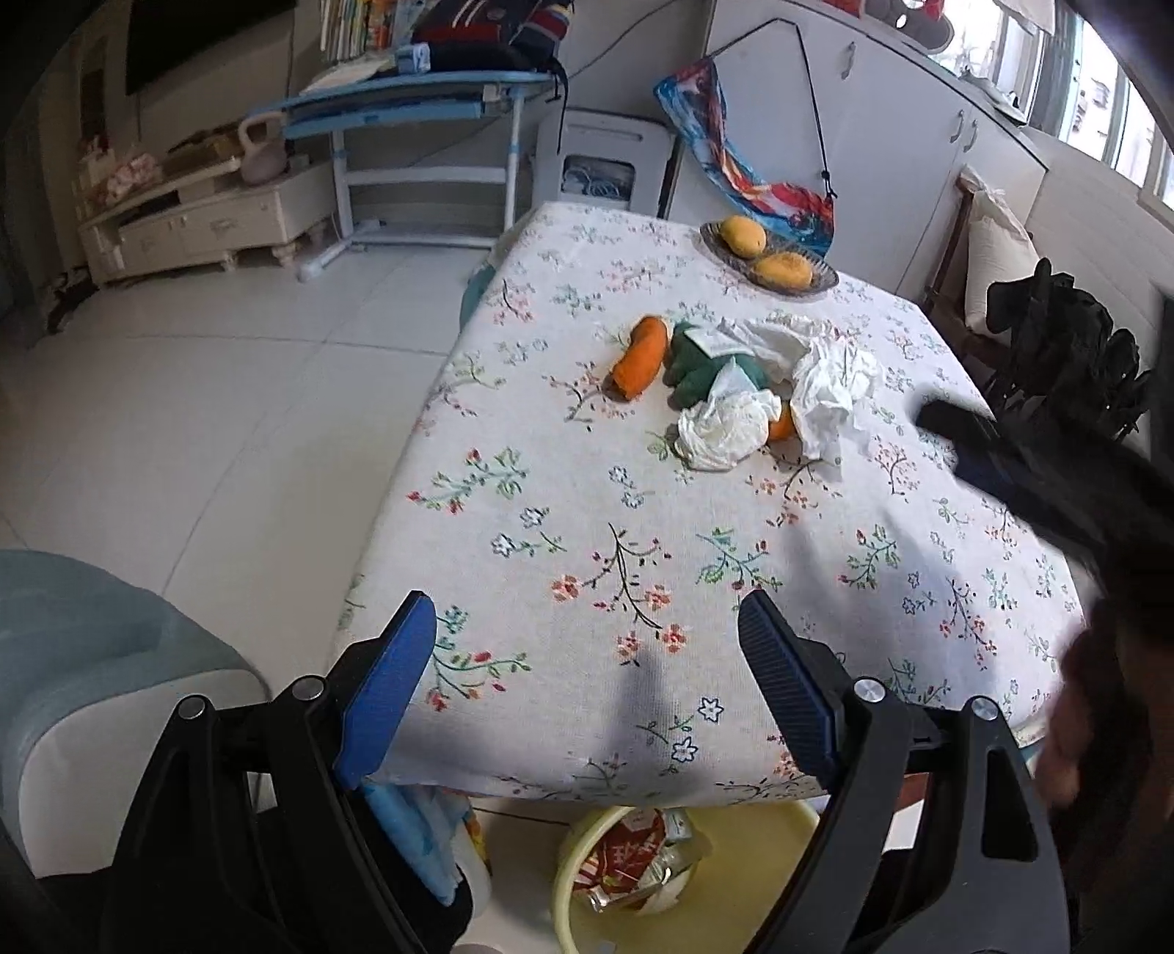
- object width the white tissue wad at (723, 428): 3.6 centimetres
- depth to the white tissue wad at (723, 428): 21.2 centimetres
